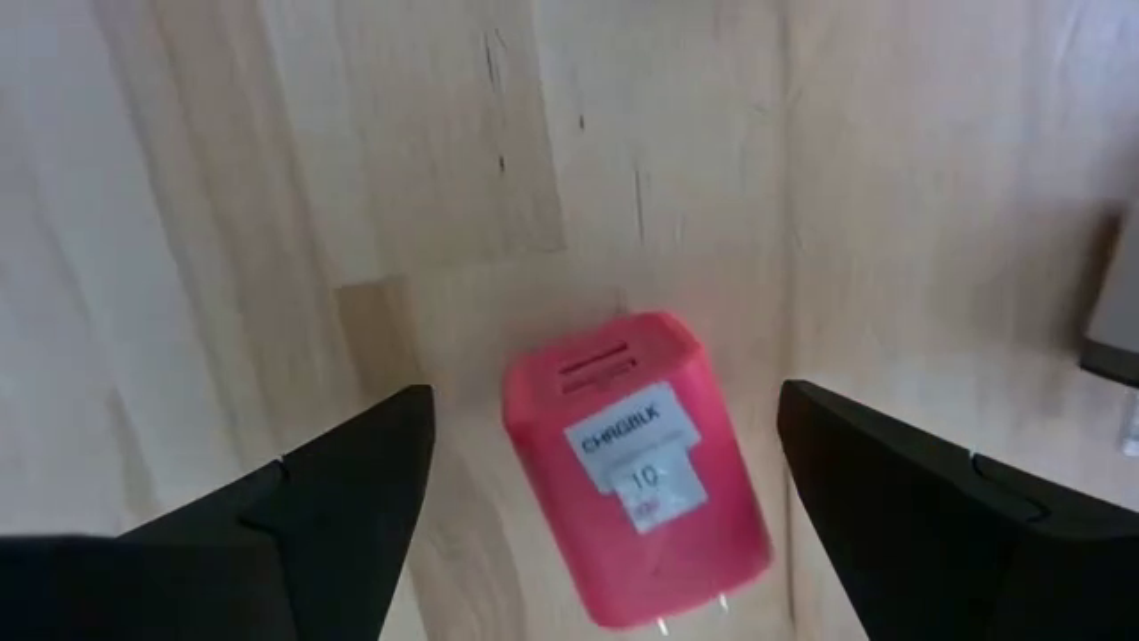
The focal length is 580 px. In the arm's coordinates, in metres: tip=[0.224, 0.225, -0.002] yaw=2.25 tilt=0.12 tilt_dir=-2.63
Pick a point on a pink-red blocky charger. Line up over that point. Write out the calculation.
Pink-red blocky charger: at (634, 467)
Where the gripper would land: (623, 416)
Gap right in the picture ≈ -0.001 m
Gap up in the picture ≈ 0.003 m
Picture right, in the arm's axes = (cos(yaw), sin(yaw)) = (cos(2.25), sin(2.25)) = (-0.628, 0.778)
Picture up, in the arm's axes = (-sin(yaw), cos(yaw)) = (-0.778, -0.628)
Move = gap right × picture right + gap up × picture up = -0.001 × (-0.628, 0.778) + 0.003 × (-0.778, -0.628) = (-0.002, -0.003) m
New position = tip + move = (0.224, 0.225) + (-0.002, -0.003) = (0.222, 0.222) m
Length of the move = √((-0.002)² + (-0.003)²) = 0.004 m
Lined up before the move (within 0.02 m)? 0.004 < 0.02, so yes
